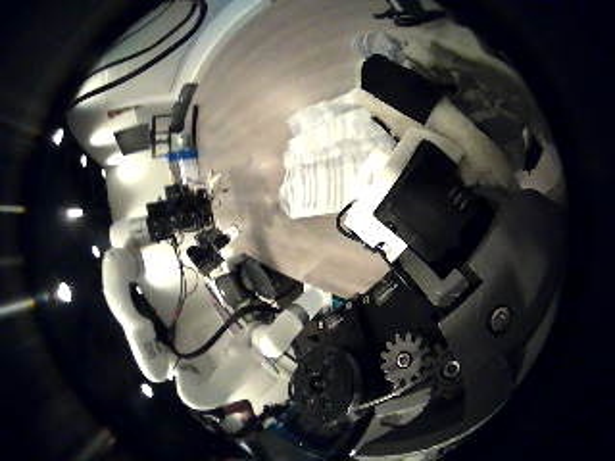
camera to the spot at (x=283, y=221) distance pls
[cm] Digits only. 44.5
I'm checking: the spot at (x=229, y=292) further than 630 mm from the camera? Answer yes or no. yes
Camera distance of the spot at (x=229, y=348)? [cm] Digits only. 33.2
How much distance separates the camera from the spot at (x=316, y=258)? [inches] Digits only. 16.0
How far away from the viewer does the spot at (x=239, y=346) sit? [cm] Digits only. 34.4
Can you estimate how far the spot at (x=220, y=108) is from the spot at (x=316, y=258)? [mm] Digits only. 771
